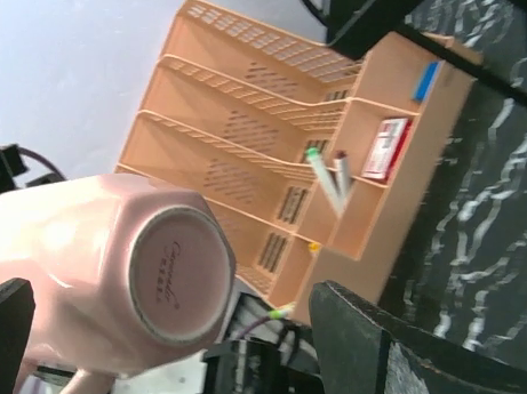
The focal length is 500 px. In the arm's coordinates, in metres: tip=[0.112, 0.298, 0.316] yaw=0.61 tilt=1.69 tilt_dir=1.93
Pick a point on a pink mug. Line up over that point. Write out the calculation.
Pink mug: pixel (111, 239)
Spot straight below the gripper: right of the picture
Offset right in the picture: about 0.001 m
Offset up in the picture: about 0.015 m
Picture right, in the arm's axes = (cos(yaw), sin(yaw)) = (cos(0.61), sin(0.61)) = (0.820, 0.573)
Picture up, in the arm's axes = (-sin(yaw), cos(yaw)) = (-0.573, 0.820)
Move = offset right * picture right + offset up * picture up = 0.001 * (0.820, 0.573) + 0.015 * (-0.573, 0.820) = (-0.008, 0.013) m
Target = tip + move = (0.112, 0.298) + (-0.008, 0.013) = (0.104, 0.311) m
Distance to move = sqrt((-0.008)^2 + 0.013^2) = 0.015 m
Lined up before the move (within 0.02 m)? 0.015 < 0.02, so yes
